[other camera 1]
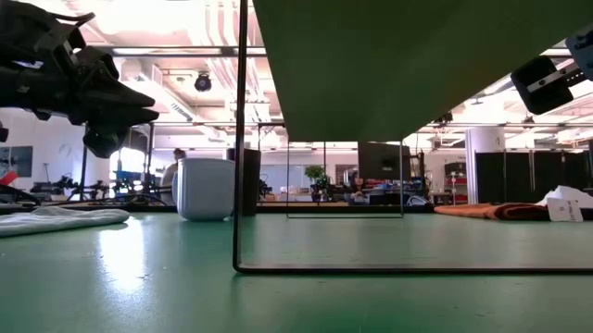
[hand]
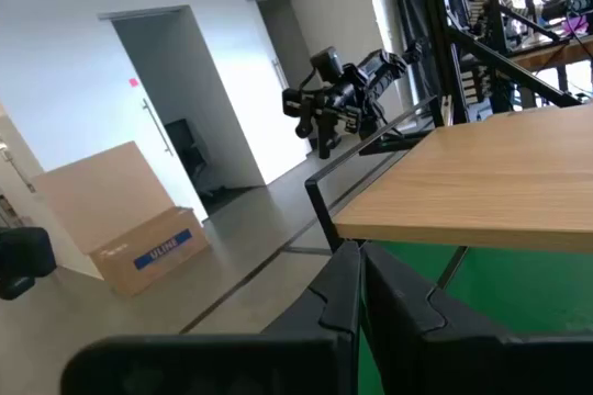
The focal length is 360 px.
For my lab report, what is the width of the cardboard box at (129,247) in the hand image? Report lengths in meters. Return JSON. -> {"value_m": 0.84}
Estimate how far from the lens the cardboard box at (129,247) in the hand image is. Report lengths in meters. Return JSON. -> {"value_m": 2.79}
